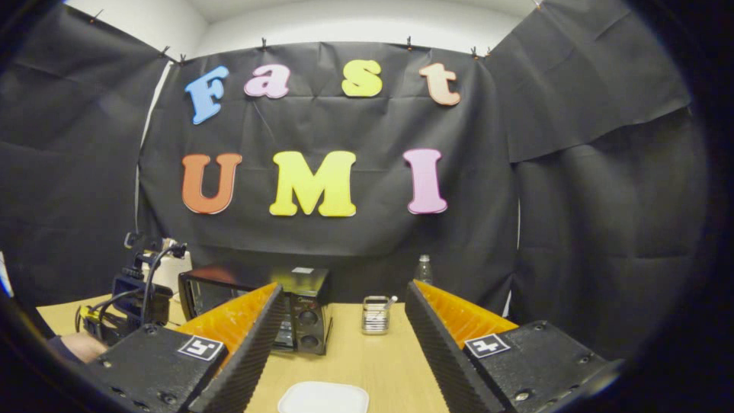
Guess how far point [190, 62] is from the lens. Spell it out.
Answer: ninety-three centimetres
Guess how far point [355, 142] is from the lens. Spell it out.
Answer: one hundred three centimetres
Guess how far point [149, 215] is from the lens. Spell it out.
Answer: eighty-seven centimetres
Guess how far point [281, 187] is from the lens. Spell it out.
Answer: ninety-eight centimetres
